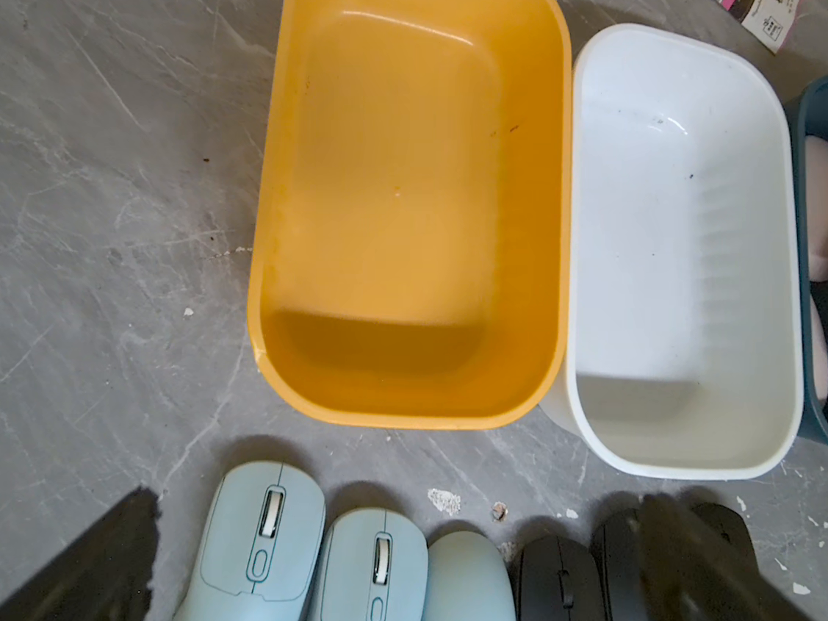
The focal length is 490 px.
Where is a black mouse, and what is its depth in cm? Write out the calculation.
Location: (560, 583)
Edge pixels: (519, 617), (603, 613)
Size in pixels = sqrt((603 - 519)^2 + (617 - 613)^2) = 84 px
True size: about 4.9 cm
Distance from the camera = focal length * true size / size in pixels = 490 * 4.9 / 84 = 28.6 cm
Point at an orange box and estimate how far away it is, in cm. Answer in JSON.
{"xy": [408, 275], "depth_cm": 30.5}
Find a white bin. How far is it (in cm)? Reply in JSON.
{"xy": [677, 388], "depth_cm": 34.5}
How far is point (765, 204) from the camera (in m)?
0.33
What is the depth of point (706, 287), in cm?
35.6
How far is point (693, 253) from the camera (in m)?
0.36
